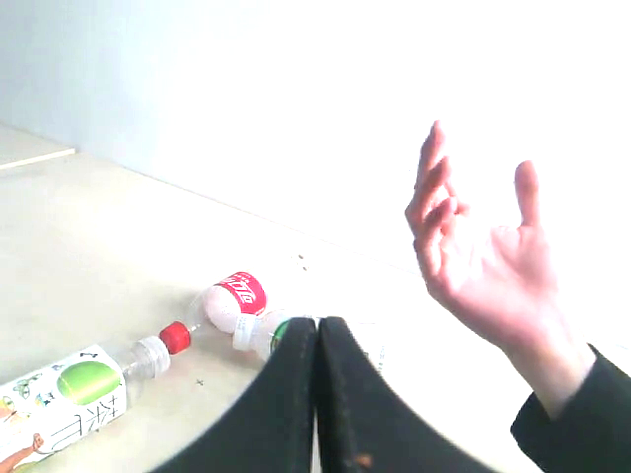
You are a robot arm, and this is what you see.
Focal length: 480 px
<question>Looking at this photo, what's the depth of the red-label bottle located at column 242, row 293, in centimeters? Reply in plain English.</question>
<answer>From the look of it, the red-label bottle located at column 242, row 293 is 57 cm from the camera.</answer>
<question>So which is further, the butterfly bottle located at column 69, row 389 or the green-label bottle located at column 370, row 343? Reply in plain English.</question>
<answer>Between the butterfly bottle located at column 69, row 389 and the green-label bottle located at column 370, row 343, the object deeper in the scene is the green-label bottle.</answer>
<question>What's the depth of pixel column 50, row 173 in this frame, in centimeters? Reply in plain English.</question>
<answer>Pixel column 50, row 173 has a depth from the camera of 94 cm.</answer>
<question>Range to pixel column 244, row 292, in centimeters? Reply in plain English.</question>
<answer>The camera sees pixel column 244, row 292 at a depth of 57 cm.</answer>
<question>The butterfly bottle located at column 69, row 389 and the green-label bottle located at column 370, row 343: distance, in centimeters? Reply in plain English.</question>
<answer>The butterfly bottle located at column 69, row 389 and the green-label bottle located at column 370, row 343 sit about 28 cm from each other.</answer>
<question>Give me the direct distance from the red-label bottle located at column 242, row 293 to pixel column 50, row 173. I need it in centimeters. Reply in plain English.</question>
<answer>The real-world distance between the red-label bottle located at column 242, row 293 and pixel column 50, row 173 is approximately 59 cm.</answer>
